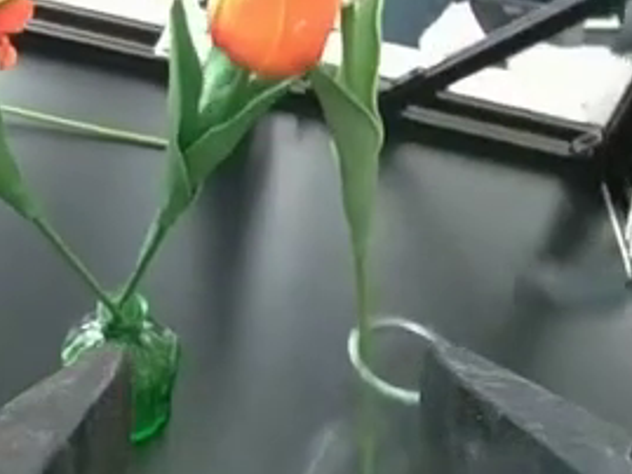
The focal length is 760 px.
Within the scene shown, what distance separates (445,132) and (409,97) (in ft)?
0.169

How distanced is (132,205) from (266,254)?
4.38 inches

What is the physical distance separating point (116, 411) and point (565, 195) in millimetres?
684

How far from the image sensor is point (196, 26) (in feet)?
0.804

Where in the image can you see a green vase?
(144, 381)

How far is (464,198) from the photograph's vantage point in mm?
686

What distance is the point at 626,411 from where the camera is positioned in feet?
1.758

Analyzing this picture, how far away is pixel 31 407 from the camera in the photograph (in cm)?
7.8

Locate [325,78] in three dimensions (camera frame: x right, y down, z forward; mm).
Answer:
(2, -45, 222)

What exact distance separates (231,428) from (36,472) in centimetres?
40.1

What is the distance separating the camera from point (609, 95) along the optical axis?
76.7 centimetres

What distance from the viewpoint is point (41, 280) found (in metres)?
0.502

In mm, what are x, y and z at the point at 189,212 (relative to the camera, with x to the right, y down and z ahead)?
(-100, -19, 588)

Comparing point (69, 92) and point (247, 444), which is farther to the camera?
point (69, 92)

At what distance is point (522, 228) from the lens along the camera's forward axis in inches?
26.44

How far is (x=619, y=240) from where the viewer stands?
0.687 meters

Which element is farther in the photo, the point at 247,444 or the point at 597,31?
the point at 597,31

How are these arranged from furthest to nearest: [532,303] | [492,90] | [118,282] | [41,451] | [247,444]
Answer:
[492,90]
[532,303]
[118,282]
[247,444]
[41,451]
